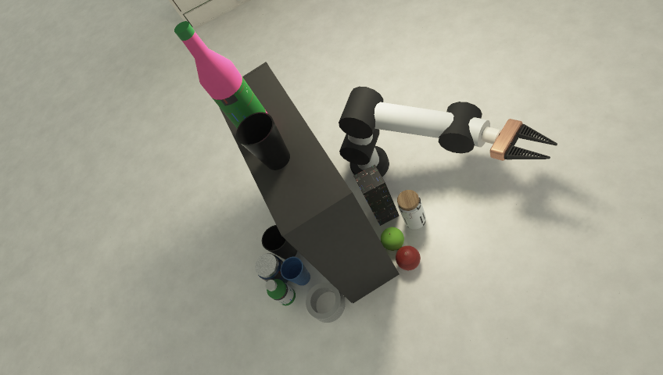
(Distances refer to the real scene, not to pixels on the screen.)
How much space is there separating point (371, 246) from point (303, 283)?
1.163 ft

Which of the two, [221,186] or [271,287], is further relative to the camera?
[221,186]

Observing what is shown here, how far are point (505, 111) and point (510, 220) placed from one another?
0.391m

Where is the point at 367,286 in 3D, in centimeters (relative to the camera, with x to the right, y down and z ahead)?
(10.2, 27.7, 121.1)

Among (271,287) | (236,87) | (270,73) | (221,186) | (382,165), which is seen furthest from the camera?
(221,186)

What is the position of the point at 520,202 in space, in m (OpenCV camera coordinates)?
(0.543, 0.044, 1.243)

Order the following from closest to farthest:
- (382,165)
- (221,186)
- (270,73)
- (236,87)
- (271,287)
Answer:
(236,87)
(270,73)
(271,287)
(382,165)
(221,186)

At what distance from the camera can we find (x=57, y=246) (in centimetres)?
175.7

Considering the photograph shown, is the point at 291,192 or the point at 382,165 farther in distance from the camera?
the point at 382,165

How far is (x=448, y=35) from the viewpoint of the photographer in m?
1.647

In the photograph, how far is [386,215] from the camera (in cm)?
130.9

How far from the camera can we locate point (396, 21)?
5.827ft

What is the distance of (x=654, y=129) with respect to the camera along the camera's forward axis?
4.019 feet

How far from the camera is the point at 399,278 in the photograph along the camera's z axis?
1.246 m

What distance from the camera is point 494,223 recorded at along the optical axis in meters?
1.238

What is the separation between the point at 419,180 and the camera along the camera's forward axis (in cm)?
138.1

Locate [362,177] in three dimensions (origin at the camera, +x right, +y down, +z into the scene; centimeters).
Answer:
(8.6, -2.7, 120.0)

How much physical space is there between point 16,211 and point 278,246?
4.503 feet

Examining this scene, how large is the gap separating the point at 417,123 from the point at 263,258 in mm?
598

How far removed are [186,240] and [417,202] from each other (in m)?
0.859

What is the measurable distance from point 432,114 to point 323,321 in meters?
0.658

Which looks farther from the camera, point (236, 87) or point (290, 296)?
point (290, 296)

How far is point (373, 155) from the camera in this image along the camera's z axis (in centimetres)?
137.1
